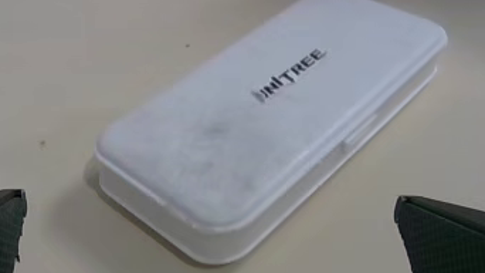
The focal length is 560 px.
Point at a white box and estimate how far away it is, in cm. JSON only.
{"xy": [212, 162], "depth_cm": 19.1}
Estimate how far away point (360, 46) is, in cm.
23.2
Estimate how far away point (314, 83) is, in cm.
21.7
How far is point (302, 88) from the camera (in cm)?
21.4
